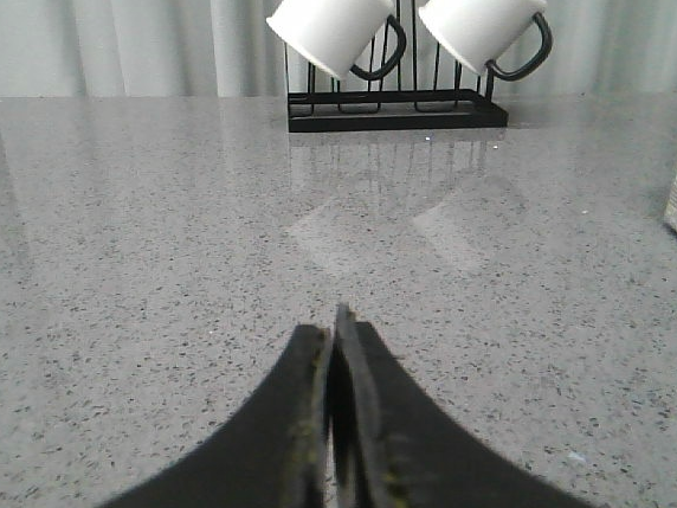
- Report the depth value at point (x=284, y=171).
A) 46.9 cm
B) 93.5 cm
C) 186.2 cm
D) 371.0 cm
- A
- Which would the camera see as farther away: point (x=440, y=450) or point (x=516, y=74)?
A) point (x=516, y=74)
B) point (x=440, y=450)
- A
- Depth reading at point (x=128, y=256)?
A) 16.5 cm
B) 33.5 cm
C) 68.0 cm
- B
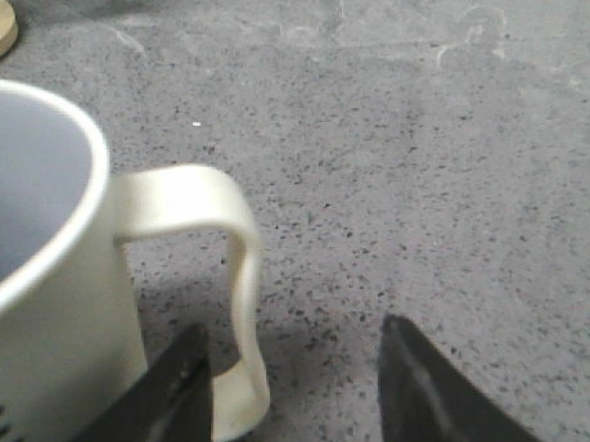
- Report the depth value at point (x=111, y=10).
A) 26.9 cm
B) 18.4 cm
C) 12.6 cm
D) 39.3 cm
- D
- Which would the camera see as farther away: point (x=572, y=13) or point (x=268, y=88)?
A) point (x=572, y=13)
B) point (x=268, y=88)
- A
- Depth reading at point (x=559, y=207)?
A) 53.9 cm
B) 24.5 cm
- B
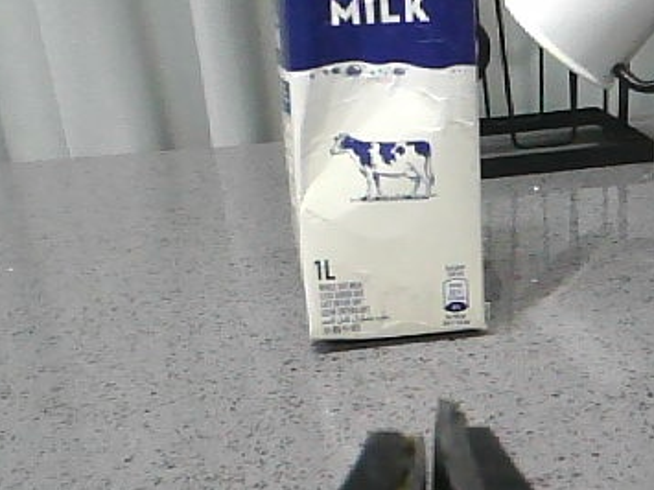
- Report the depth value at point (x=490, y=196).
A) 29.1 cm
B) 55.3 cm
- B
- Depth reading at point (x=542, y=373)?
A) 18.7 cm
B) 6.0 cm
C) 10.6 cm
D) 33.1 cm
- D
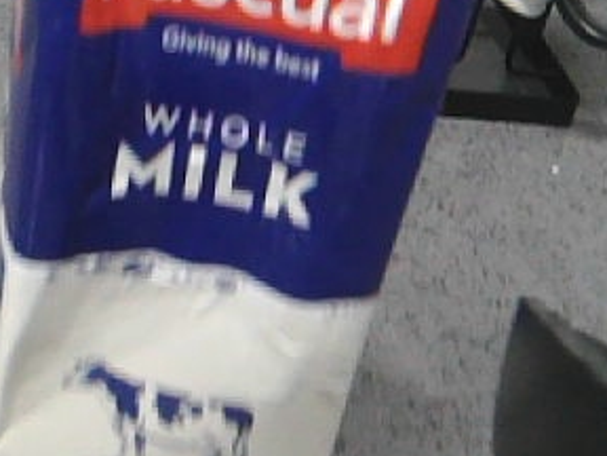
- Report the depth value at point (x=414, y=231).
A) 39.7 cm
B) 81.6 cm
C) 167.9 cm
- A
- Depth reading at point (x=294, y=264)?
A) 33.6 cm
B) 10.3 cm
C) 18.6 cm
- C
